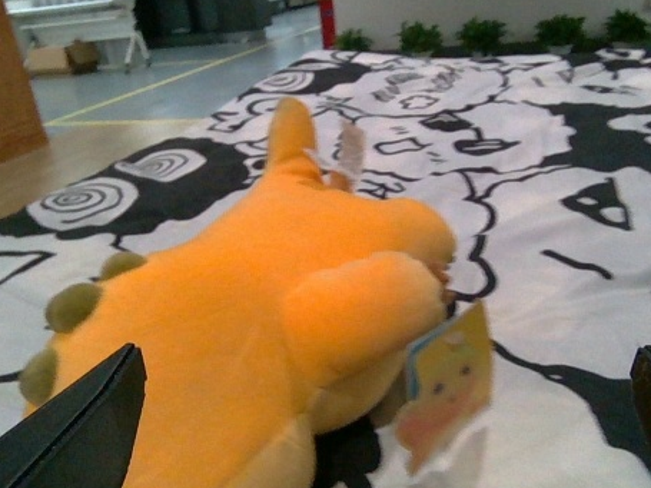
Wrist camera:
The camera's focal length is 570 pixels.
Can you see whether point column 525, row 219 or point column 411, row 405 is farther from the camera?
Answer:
point column 525, row 219
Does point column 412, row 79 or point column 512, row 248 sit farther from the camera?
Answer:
point column 412, row 79
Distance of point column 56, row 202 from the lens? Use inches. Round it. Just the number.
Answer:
25
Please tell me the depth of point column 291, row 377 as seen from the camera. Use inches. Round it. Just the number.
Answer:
9
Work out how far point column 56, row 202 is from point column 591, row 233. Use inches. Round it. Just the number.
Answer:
22
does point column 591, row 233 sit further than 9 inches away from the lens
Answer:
yes
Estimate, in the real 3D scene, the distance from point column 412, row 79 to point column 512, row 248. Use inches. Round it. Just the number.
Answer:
28
